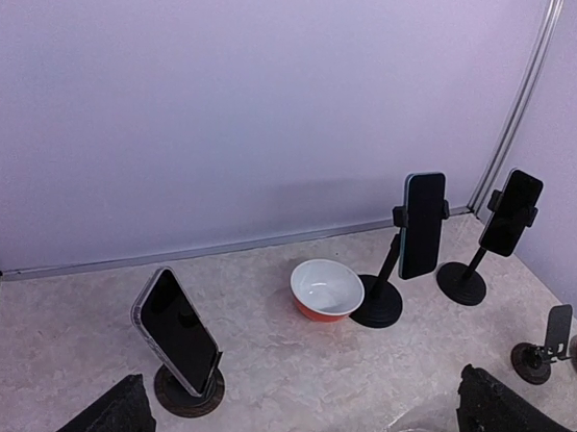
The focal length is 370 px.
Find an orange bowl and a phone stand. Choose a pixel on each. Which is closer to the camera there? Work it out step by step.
Orange bowl: pixel (327, 289), depth ≈ 60.4 cm
Phone stand: pixel (531, 359), depth ≈ 54.7 cm
Compare the depths: 54.7 < 60.4
Answer: phone stand
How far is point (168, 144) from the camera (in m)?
0.53
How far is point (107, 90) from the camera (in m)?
0.44
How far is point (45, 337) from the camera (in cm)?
43.0
